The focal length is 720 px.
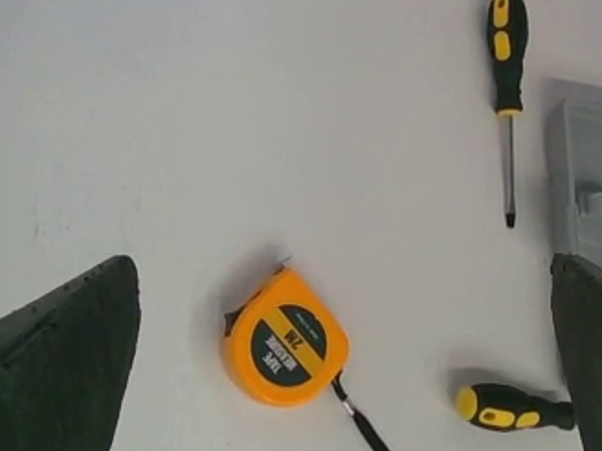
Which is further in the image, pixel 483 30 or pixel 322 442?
pixel 483 30

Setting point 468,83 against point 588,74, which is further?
point 588,74

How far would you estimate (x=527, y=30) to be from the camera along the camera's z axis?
0.457m

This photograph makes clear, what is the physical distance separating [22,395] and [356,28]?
0.368m

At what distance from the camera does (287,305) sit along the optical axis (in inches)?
14.52

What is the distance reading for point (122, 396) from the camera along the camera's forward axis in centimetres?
14.3

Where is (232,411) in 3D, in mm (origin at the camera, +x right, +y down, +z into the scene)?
(-34, 94, 371)

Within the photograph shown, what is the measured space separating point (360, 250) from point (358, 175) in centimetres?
4.4

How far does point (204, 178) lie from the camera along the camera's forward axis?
1.258 feet

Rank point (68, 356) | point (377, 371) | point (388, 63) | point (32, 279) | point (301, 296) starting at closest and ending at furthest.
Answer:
point (68, 356) → point (32, 279) → point (301, 296) → point (377, 371) → point (388, 63)

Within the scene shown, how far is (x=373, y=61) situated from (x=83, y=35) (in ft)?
0.551

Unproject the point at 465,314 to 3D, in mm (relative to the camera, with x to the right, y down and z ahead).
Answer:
(100, 53, 429)

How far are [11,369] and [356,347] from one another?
0.315 metres

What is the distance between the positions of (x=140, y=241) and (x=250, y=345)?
0.076 metres

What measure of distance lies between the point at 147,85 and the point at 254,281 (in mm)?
118

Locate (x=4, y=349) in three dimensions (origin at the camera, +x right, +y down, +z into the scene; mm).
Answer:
(-39, 16, 99)

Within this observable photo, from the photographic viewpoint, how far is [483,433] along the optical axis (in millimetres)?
422

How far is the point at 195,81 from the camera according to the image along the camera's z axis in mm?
389

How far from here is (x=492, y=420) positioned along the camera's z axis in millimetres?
400

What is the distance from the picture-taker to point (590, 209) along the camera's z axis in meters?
0.457

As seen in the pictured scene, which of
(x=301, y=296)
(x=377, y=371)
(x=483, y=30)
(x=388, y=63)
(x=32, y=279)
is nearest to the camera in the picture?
(x=32, y=279)

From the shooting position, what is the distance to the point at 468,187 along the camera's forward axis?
1.456 feet

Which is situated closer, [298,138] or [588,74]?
[298,138]
